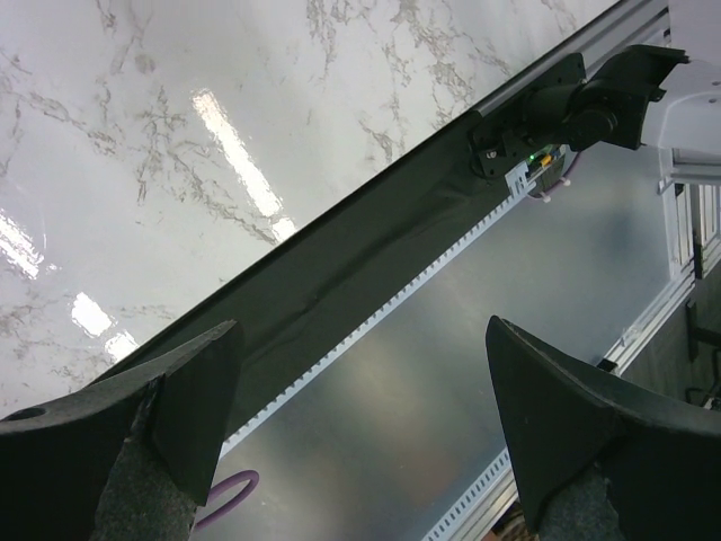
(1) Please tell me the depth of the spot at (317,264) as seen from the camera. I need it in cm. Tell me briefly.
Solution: The spot at (317,264) has a depth from the camera of 41.2 centimeters.
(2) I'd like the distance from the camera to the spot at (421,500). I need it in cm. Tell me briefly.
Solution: In camera coordinates, the spot at (421,500) has a depth of 58.8 centimeters.
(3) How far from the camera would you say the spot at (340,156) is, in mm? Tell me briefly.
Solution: The camera sees the spot at (340,156) at a depth of 402 millimeters.
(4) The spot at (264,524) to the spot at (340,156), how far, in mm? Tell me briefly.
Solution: The spot at (264,524) and the spot at (340,156) are 381 millimeters apart.
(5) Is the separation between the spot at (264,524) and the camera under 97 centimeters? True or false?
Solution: True
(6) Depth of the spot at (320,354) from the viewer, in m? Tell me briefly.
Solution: The distance from the camera to the spot at (320,354) is 0.440 meters.
